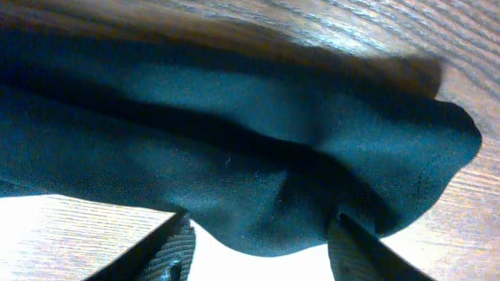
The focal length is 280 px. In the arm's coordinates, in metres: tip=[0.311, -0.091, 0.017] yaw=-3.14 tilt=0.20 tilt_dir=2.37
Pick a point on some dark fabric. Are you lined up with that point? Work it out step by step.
Dark fabric: at (259, 143)
Going straight down, the gripper lands at: (259, 227)
Error right in the image ≈ 0.001 m
Error up in the image ≈ 0.027 m
Image right, in the arm's axes = (cos(yaw), sin(yaw)) = (cos(-3.14), sin(-3.14)) = (-1.000, -0.002)
Image up, in the arm's axes = (-sin(yaw), cos(yaw)) = (0.002, -1.000)
Move = error right × image right + error up × image up = 0.001 × (-1.000, -0.002) + 0.027 × (0.002, -1.000) = (-0.001, -0.027) m
Target = tip + move = (0.311, -0.091) + (-0.001, -0.027) = (0.310, -0.118) m
Length of the move = √((-0.001)² + (-0.027)²) = 0.027 m
Lined up (within 0.02 m)? 0.027 ≥ 0.02, so no
